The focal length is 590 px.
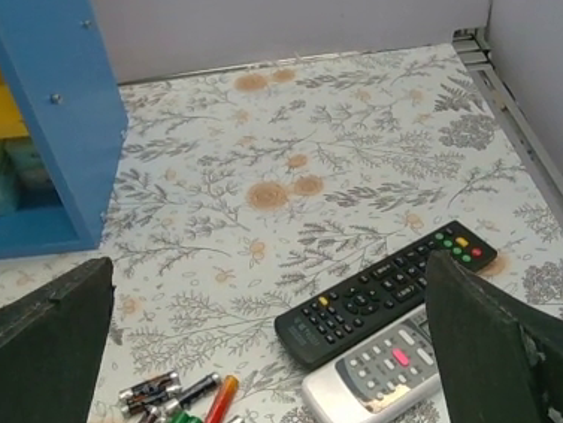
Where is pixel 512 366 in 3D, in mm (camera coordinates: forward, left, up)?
(97, -38, -25)

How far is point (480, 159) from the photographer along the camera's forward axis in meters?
0.567

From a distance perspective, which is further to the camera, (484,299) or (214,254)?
(214,254)

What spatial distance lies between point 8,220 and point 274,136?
0.901 ft

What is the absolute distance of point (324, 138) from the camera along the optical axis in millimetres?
612

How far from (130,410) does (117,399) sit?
0.064ft

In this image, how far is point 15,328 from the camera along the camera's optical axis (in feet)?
0.319

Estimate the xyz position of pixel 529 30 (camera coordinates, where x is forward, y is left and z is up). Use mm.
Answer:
(626, -267, 194)

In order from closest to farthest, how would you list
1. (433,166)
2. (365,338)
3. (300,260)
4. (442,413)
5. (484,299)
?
(484,299) → (442,413) → (365,338) → (300,260) → (433,166)

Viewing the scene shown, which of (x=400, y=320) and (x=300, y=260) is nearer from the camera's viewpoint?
(x=400, y=320)

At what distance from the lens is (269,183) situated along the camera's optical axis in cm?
57.0

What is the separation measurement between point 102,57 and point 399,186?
1.037 feet

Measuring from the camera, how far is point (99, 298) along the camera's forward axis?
13.8 centimetres

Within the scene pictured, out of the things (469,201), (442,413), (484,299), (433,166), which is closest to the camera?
(484,299)

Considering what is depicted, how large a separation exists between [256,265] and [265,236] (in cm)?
3.2

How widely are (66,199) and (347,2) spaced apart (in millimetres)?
422

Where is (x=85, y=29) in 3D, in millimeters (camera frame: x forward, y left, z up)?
(534, 181, 168)

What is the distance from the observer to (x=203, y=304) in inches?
18.63

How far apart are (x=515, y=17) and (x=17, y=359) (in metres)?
0.680

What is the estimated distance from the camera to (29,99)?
1.360 ft

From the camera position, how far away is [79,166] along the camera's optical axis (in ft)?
1.646

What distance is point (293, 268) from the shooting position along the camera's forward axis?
491mm

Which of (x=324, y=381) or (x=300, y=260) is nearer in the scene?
(x=324, y=381)
